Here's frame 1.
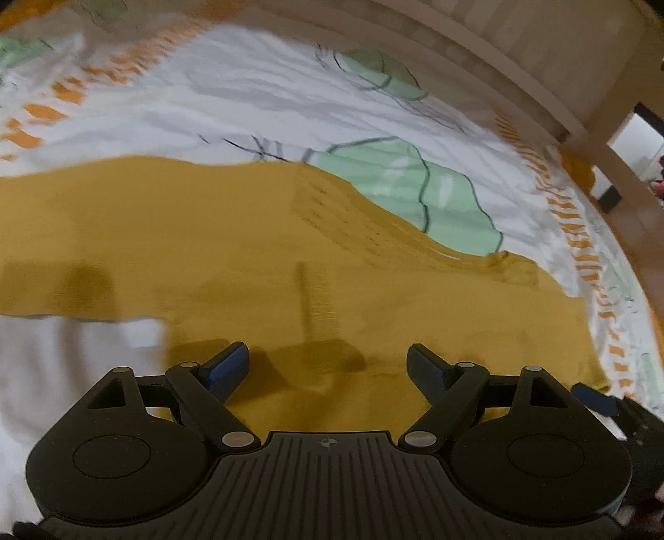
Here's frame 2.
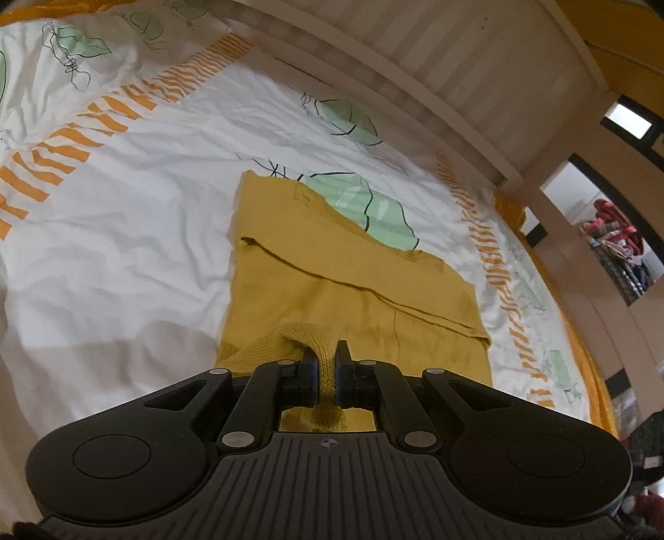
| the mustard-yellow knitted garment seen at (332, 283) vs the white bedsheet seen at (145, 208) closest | The white bedsheet |
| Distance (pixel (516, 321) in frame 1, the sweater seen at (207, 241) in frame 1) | 25.9 cm |
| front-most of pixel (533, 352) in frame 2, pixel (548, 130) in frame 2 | Pixel (533, 352) in frame 2 |
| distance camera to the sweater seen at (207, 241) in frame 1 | 17.7 cm |
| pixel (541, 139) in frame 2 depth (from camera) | 107.4 cm |
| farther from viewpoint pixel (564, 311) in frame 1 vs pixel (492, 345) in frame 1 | Pixel (564, 311) in frame 1 |
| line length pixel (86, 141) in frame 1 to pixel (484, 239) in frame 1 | 39.3 cm |
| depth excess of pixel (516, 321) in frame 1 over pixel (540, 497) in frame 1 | 20.4 cm |
